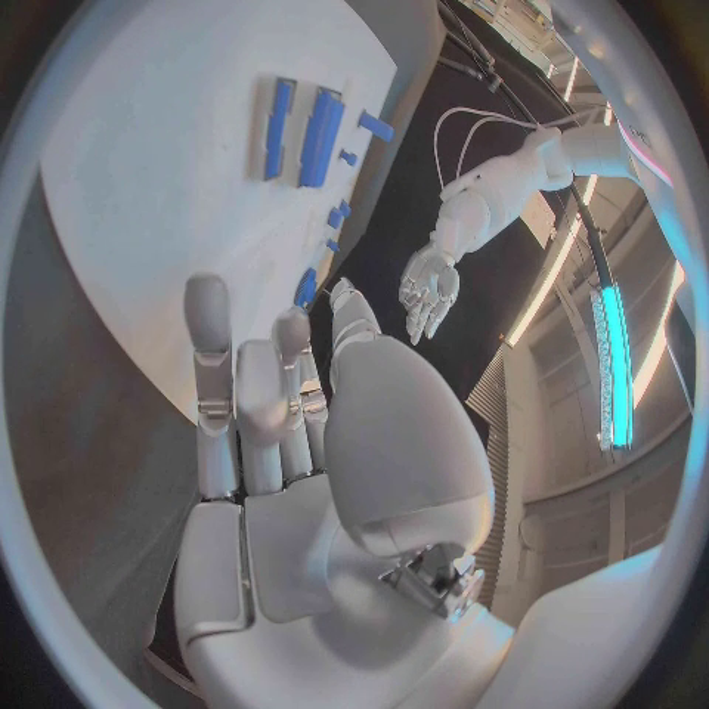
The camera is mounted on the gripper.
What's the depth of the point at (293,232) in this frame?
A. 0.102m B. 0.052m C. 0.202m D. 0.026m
C
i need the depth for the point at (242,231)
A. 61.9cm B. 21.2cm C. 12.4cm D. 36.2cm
C
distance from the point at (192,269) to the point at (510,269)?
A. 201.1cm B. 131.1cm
B
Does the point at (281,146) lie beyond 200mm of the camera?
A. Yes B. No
B
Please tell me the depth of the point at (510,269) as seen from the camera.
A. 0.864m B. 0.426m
A
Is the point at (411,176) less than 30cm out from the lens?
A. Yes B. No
B
